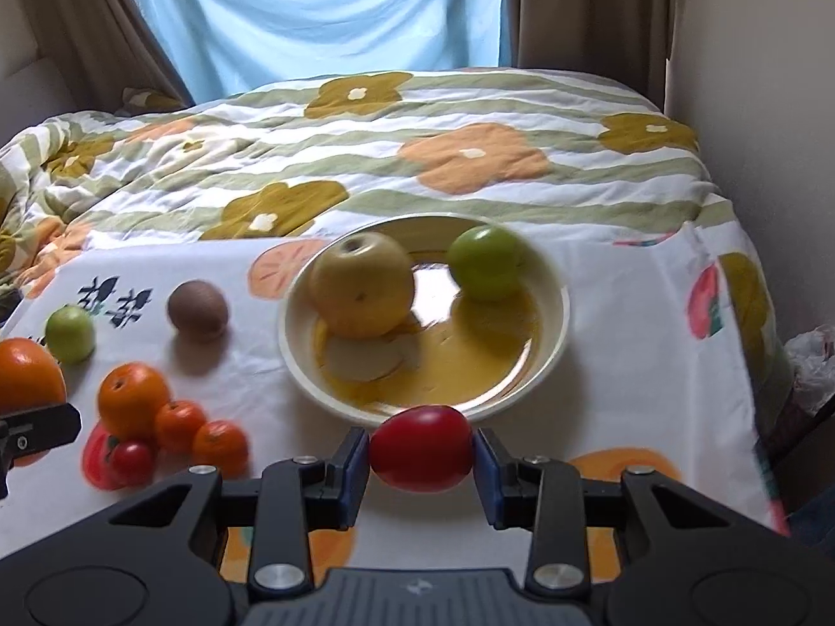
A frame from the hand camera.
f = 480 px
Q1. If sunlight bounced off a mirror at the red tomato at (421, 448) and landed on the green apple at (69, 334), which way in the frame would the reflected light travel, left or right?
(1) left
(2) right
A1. 1

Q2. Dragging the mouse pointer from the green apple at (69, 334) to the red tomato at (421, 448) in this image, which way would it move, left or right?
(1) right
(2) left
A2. 1

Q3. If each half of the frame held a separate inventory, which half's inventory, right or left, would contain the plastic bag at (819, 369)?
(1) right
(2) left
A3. 1

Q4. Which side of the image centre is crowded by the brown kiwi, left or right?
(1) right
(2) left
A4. 2

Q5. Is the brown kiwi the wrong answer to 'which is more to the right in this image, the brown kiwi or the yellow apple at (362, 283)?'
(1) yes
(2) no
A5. 1

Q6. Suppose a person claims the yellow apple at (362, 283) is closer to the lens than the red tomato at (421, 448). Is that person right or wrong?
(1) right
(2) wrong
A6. 2

